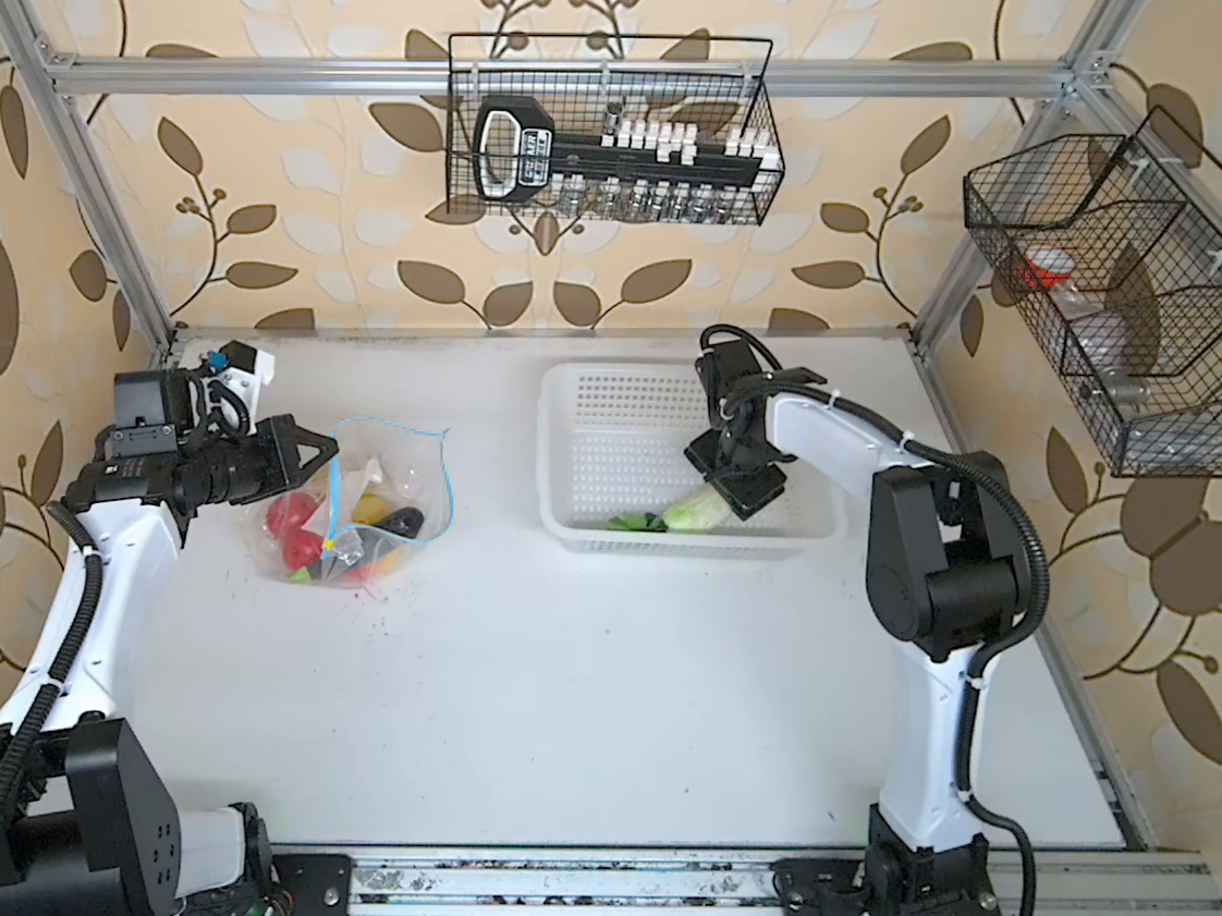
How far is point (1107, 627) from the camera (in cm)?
90.1
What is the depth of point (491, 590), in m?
0.96
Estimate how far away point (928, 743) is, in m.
0.61
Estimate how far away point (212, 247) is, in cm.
114.5
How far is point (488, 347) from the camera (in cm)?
123.2
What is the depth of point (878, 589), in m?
0.59
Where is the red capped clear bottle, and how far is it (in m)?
(1050, 266), 0.818 m
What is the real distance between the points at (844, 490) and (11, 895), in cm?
61.3
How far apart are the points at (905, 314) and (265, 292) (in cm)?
97.9
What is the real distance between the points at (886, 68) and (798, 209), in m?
0.20
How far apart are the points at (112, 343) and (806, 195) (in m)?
0.99
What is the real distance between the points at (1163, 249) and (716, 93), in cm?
47.3
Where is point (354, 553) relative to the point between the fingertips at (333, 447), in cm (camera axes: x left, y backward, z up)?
-1.8, -1.9, -11.1
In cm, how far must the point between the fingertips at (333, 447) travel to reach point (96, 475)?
26.1
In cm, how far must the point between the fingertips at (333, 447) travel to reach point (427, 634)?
26.7
